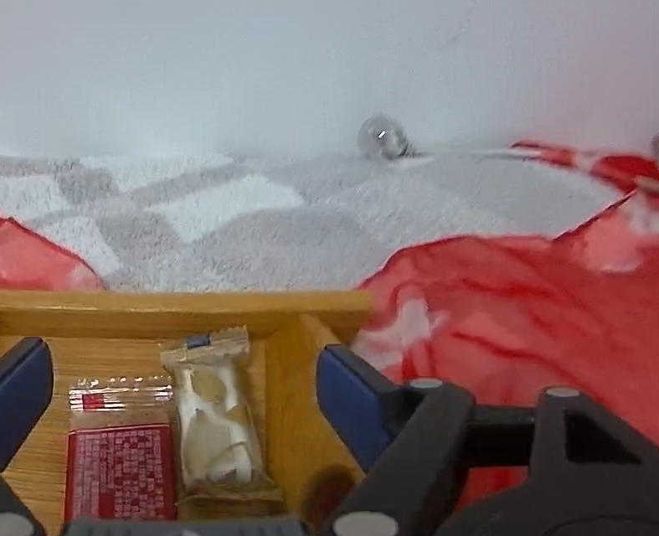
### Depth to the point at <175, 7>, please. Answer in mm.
378 mm

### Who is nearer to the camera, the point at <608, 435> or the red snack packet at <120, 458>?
the point at <608, 435>

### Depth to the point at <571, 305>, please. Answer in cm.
30.0 cm

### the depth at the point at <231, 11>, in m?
0.385 m

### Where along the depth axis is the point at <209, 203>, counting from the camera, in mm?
362 mm

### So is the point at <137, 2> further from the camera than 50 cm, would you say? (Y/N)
N

